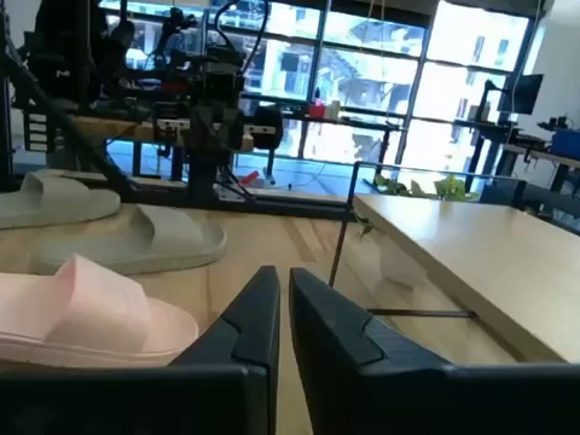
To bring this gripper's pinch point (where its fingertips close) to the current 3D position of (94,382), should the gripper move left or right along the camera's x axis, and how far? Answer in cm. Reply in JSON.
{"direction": "left", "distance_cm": 1.8}

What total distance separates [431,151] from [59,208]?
473.1cm

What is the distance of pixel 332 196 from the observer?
960 millimetres

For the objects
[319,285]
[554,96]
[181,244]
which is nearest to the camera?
[319,285]

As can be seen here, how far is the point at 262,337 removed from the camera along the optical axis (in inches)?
2.61

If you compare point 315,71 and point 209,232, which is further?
point 315,71

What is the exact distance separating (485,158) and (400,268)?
4414 mm

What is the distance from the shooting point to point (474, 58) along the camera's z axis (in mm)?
4587

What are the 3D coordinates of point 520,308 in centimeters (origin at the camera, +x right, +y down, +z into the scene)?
(12.7, 5.0, 22.8)

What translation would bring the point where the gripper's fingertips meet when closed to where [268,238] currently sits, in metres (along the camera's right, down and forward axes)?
(-0.038, 0.017, 0.561)

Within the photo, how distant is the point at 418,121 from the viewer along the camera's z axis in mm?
4682

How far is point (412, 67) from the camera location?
14.919 ft

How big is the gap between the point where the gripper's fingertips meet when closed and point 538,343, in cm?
15.4

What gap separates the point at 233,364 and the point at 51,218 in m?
0.603

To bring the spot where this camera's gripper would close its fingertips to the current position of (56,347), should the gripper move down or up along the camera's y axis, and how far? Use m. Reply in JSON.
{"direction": "down", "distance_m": 0.082}

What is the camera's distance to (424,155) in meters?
4.785

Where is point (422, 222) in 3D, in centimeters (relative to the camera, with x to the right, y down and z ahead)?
(11.6, 0.5, 35.9)

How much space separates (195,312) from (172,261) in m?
0.101

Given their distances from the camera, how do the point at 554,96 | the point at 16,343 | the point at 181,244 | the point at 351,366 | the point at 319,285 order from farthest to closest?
the point at 554,96
the point at 181,244
the point at 16,343
the point at 319,285
the point at 351,366

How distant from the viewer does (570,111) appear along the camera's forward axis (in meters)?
4.171

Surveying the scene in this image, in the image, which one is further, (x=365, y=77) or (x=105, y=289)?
(x=365, y=77)

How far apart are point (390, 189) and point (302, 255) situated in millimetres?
191

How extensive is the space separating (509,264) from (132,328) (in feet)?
0.959

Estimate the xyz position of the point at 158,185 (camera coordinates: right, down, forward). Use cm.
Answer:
(-26.8, -6.5, 78.4)

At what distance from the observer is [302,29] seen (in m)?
4.345

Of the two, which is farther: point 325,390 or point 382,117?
point 382,117

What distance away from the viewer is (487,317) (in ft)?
0.750
